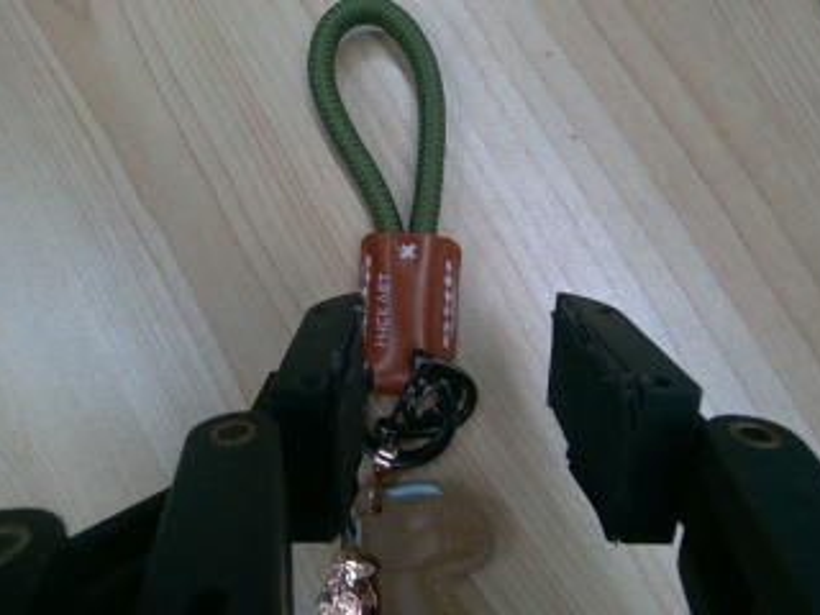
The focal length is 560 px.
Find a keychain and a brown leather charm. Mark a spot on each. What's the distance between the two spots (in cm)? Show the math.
Keychain: pixel (418, 536), depth: about 13.5 cm
Brown leather charm: pixel (411, 262), depth: about 13.5 cm
Offset in the image plane: about 6.7 cm
Depth offset = 13.5 - 13.5 = 0.0 cm
Distance = sqrt(offset in the image plane^2 + depth offset^2) = sqrt(6.7^2 + 0.0^2) = 6.7 cm
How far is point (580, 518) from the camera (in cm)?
14.0
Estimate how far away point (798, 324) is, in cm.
14.0
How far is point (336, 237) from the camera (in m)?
0.149
